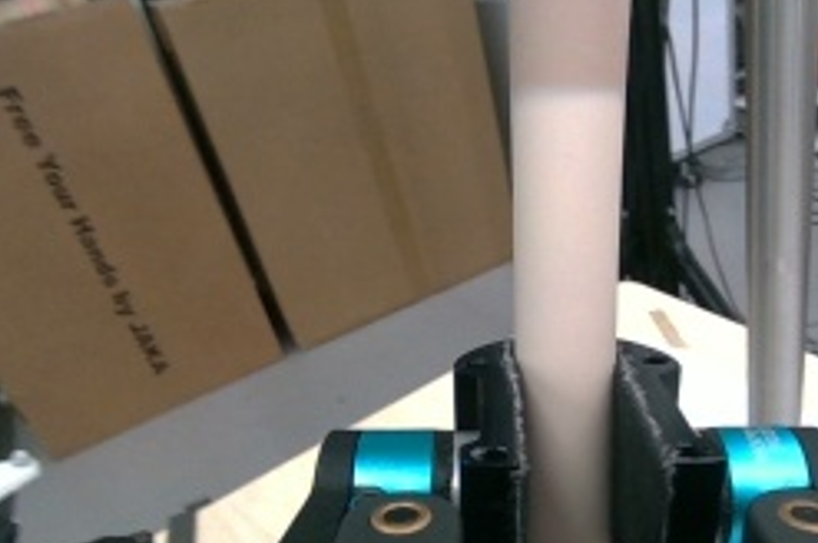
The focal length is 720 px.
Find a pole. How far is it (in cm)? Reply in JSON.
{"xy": [783, 180], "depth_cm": 19.9}
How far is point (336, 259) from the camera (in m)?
1.906
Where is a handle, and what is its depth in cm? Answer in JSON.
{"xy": [564, 180], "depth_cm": 9.0}
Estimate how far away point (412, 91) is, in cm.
182.3
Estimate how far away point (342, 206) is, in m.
1.856
